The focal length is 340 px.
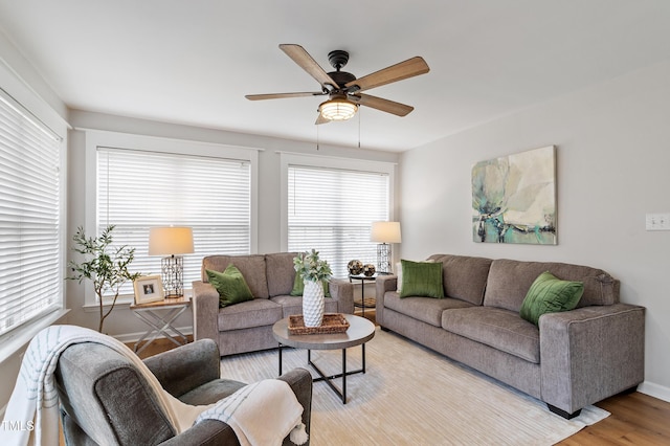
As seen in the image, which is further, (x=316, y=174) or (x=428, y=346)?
(x=316, y=174)

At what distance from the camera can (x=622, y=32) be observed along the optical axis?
2.19 m

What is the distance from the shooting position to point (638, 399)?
99.5 inches

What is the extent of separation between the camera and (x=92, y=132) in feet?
11.9

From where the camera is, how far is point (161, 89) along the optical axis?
3072 millimetres

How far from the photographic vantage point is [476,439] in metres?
2.05

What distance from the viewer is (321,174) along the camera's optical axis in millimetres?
4941

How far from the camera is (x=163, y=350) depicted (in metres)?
3.56

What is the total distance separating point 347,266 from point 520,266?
238 centimetres

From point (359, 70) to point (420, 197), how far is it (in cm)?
271

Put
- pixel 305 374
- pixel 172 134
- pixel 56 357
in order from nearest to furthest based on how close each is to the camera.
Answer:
pixel 56 357 < pixel 305 374 < pixel 172 134

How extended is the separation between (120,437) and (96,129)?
3.64 metres

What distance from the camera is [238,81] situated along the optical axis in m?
2.89

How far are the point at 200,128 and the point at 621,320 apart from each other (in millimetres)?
4452

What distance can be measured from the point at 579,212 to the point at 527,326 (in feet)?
4.06

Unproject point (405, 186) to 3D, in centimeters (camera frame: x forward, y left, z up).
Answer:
(535, -110, 56)

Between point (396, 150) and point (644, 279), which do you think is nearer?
point (644, 279)

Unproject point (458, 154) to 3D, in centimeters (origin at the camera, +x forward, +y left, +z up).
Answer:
(438, -156, 87)

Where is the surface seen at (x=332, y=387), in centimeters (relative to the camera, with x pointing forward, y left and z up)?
(263, 2, -126)

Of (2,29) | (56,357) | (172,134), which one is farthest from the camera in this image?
(172,134)

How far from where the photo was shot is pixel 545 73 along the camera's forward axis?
9.02ft

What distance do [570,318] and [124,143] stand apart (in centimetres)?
441

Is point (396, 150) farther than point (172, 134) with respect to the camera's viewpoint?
Yes
